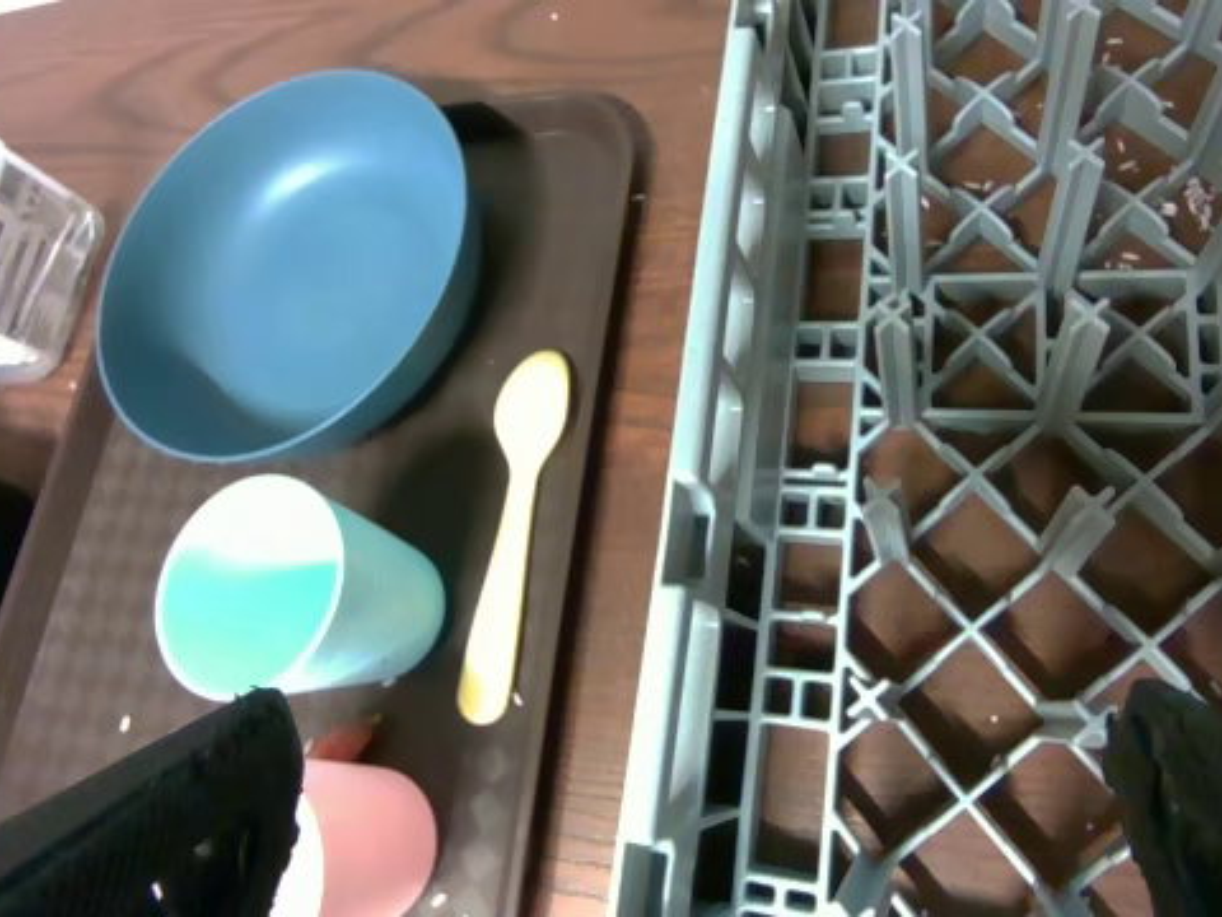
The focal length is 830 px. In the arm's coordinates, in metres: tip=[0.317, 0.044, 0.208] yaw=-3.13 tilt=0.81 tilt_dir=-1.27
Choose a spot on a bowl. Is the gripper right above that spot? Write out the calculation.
Bowl: pixel (294, 263)
Where the gripper would land: (866, 754)
Offset right in the image ≈ -0.281 m
Offset up in the image ≈ 0.241 m
Image right, in the arm's axes = (cos(yaw), sin(yaw)) = (cos(-3.13), sin(-3.13)) = (-1.000, -0.012)
Image up, in the arm's axes = (-sin(yaw), cos(yaw)) = (0.012, -1.000)
Move = offset right · image right + offset up · image up = -0.281 · (-1.000, -0.012) + 0.241 · (0.012, -1.000) = (0.284, -0.238) m
Goal = tip + move = (0.317, 0.044) + (0.284, -0.238) = (0.601, -0.194) m
Distance to move = √(0.284² + (-0.238)²) = 0.371 m
Lined up (within 0.02 m)? 0.371 ≥ 0.02, so no
